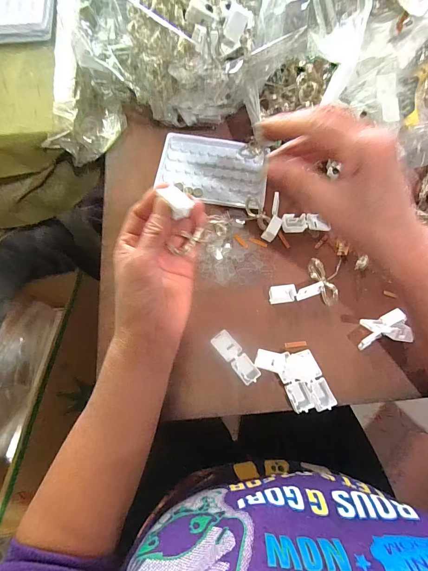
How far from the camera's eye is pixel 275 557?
19.2 centimetres

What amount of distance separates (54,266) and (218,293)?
63.7cm

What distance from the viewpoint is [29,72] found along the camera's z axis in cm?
39.7

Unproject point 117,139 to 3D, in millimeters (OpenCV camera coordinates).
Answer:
(-125, -190, 406)

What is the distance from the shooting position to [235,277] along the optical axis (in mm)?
340

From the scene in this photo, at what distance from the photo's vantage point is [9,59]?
1.335ft

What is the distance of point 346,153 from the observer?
0.202 metres

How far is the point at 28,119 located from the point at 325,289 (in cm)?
39.4

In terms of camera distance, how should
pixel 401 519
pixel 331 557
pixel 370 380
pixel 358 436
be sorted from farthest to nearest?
pixel 358 436
pixel 370 380
pixel 401 519
pixel 331 557

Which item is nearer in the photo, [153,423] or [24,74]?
[153,423]

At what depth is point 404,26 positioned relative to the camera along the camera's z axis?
343 mm

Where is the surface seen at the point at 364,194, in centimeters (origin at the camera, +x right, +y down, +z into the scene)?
(9.9, -6.0, 20.5)

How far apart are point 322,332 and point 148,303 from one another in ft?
0.600

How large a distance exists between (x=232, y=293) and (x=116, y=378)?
145mm

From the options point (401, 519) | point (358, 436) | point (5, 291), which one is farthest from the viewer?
point (5, 291)

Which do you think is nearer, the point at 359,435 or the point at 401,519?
the point at 401,519

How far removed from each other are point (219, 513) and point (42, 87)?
49.2 centimetres

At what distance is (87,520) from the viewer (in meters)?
0.236

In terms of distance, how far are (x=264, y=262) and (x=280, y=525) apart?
0.231 metres

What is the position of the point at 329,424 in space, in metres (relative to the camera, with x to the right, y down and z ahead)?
(0.186, 0.223, 0.505)

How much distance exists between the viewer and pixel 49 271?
2.646ft

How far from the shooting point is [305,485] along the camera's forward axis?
249 mm

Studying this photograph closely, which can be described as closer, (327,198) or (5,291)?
(327,198)
